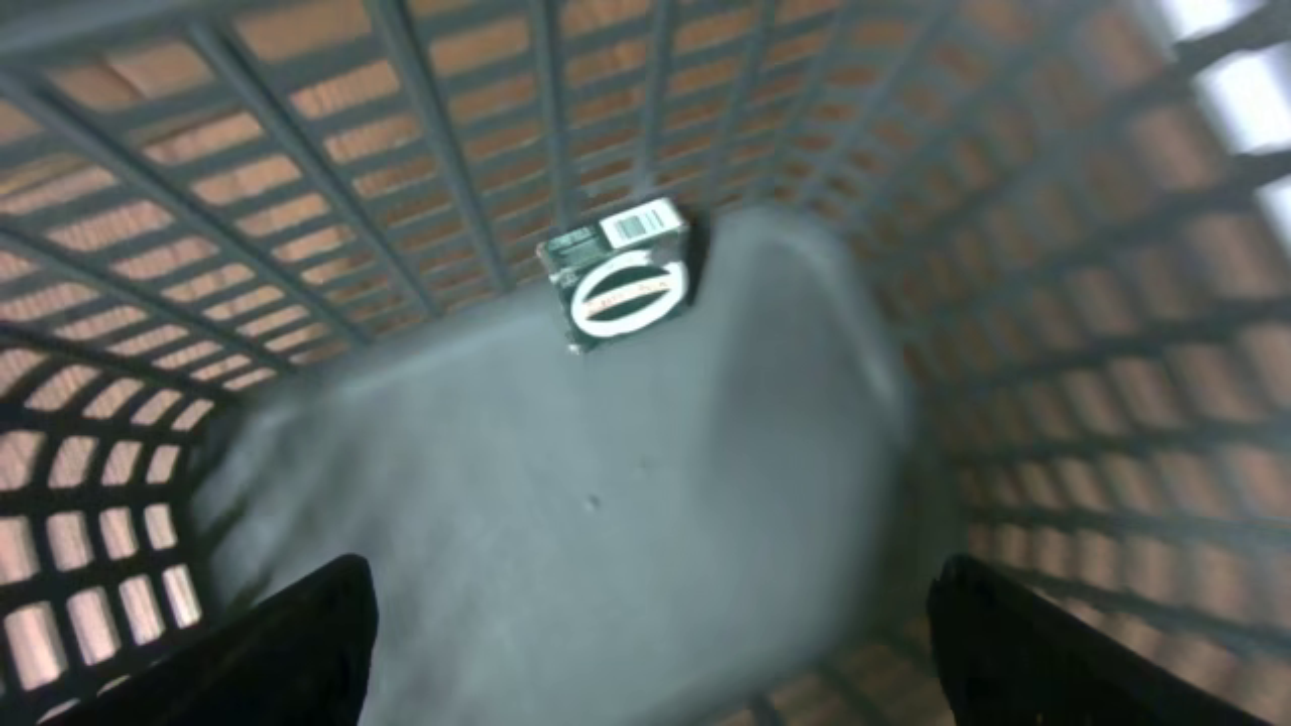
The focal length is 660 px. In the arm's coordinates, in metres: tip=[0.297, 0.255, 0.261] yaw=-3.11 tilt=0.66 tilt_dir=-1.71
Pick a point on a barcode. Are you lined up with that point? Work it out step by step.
Barcode: at (638, 224)
Going straight down, the gripper lands at: (585, 519)
Error right in the image ≈ 0.017 m
Error up in the image ≈ 0.130 m
Image right, in the arm's axes = (cos(yaw), sin(yaw)) = (cos(-3.11), sin(-3.11)) = (-1.000, -0.032)
Image up, in the arm's axes = (-sin(yaw), cos(yaw)) = (0.032, -1.000)
Move = error right * image right + error up * image up = 0.017 * (-1.000, -0.032) + 0.130 * (0.032, -1.000) = (-0.013, -0.131) m
New position = tip + move = (0.297, 0.255) + (-0.013, -0.131) = (0.284, 0.124) m
Distance to move = sqrt((-0.013)^2 + (-0.131)^2) = 0.132 m
Lined up (within 0.02 m)? 0.132 >= 0.02, so no
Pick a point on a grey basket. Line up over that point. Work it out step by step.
Grey basket: at (289, 182)
Going straight down, the gripper lands at: (585, 519)
Error right in the image ≈ -0.093 m
Error up in the image ≈ 0.100 m
Image right, in the arm's axes = (cos(yaw), sin(yaw)) = (cos(-3.11), sin(-3.11)) = (-1.000, -0.032)
Image up, in the arm's axes = (-sin(yaw), cos(yaw)) = (0.032, -1.000)
Move = error right * image right + error up * image up = -0.093 * (-1.000, -0.032) + 0.100 * (0.032, -1.000) = (0.096, -0.097) m
New position = tip + move = (0.297, 0.255) + (0.096, -0.097) = (0.393, 0.158) m
Distance to move = sqrt(0.096^2 + (-0.097)^2) = 0.136 m
Lined up already (within 0.02 m)? 0.136 >= 0.02, so no
